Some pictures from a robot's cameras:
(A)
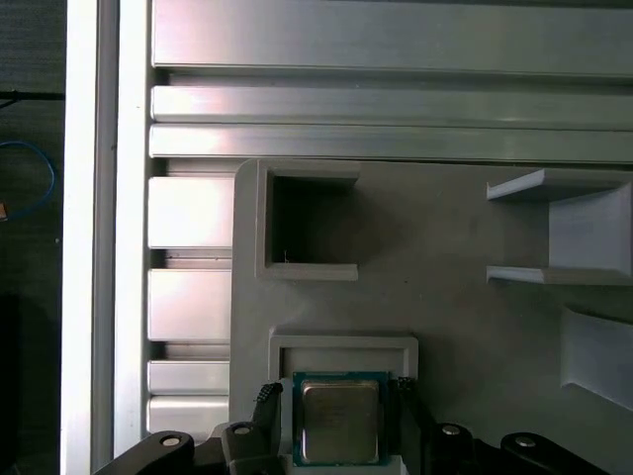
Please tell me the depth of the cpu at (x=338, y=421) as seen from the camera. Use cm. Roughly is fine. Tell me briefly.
Roughly 15 cm.
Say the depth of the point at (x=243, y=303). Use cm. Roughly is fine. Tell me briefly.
Approximately 16 cm.
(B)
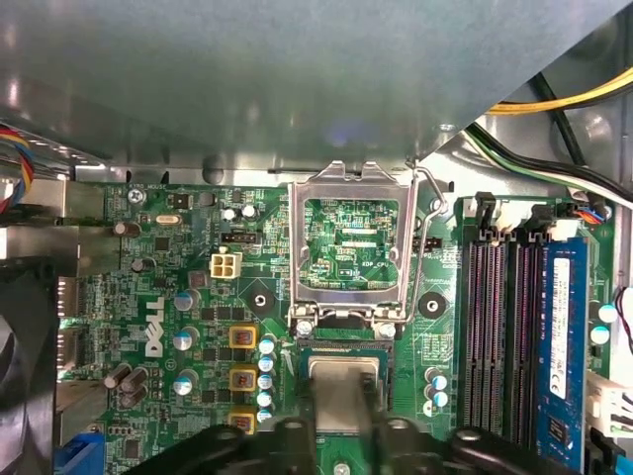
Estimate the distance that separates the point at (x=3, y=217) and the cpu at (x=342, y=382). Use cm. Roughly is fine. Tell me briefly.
Somewhere around 14 cm.
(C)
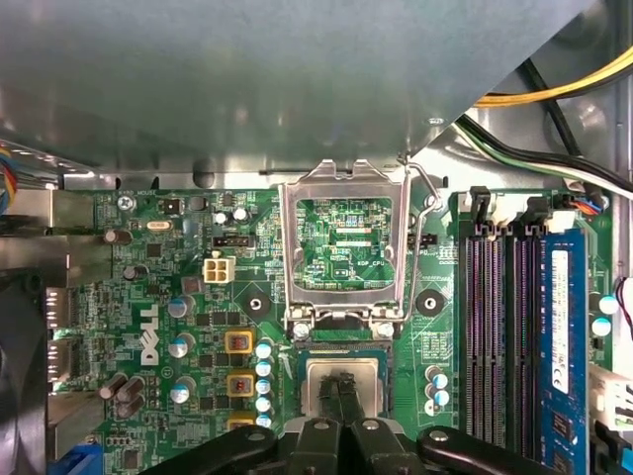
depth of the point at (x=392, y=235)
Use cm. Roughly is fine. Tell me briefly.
16 cm or so.
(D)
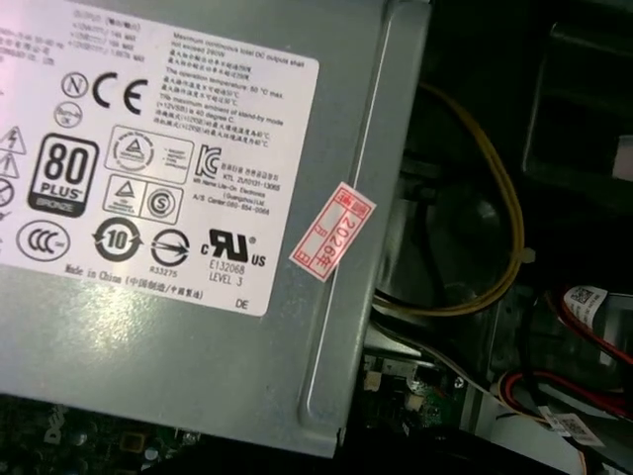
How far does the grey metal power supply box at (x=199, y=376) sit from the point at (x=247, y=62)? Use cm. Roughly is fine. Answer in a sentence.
That's roughly 5 cm.
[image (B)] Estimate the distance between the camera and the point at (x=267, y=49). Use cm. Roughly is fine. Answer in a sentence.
It's 7 cm away.
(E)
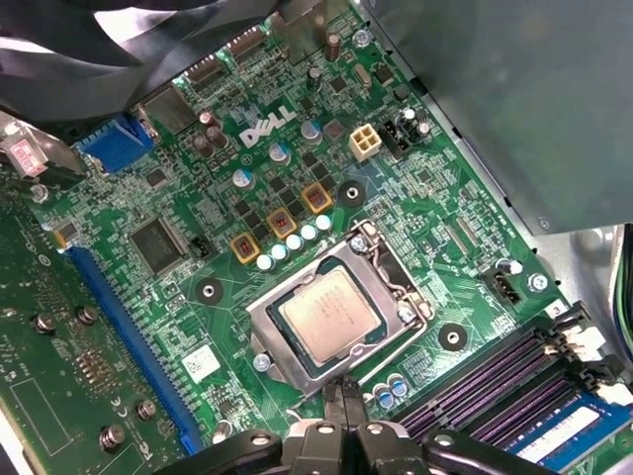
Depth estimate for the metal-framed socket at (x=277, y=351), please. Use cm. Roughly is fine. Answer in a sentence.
I'd estimate 16 cm.
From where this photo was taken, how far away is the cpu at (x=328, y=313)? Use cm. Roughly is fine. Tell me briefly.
16 cm, roughly.
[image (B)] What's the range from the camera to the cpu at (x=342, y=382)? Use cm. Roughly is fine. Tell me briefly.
About 16 cm.
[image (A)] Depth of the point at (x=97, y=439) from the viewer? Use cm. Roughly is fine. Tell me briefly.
17 cm, roughly.
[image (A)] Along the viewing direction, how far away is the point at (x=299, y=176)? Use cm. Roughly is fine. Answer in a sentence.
It's 13 cm away.
